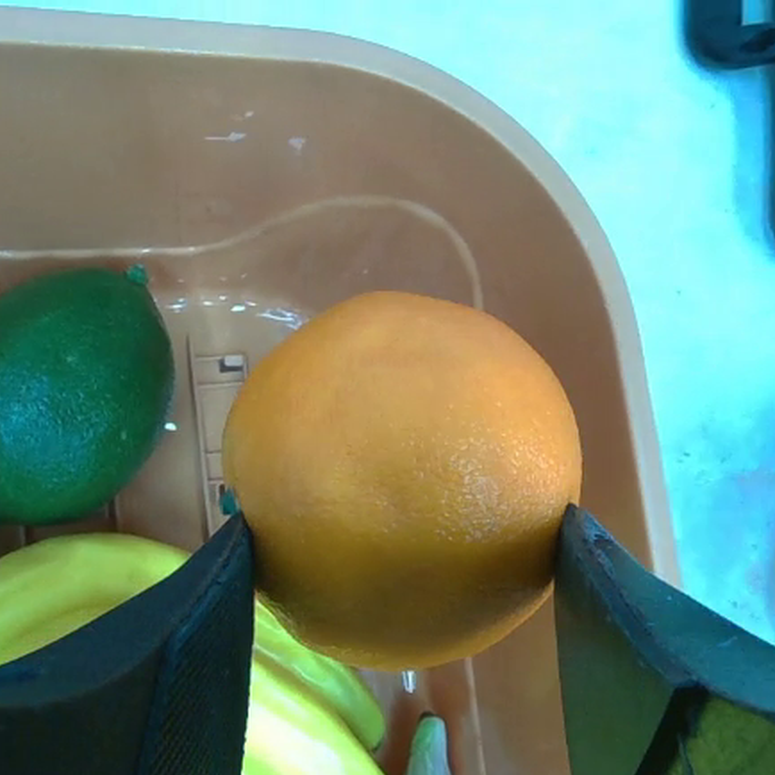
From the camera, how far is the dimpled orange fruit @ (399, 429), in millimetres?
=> Approximately 127 mm.
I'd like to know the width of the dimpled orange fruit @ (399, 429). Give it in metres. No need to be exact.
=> Somewhere near 0.06 m.
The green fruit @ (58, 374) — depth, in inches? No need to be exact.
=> Depth: 9 in.
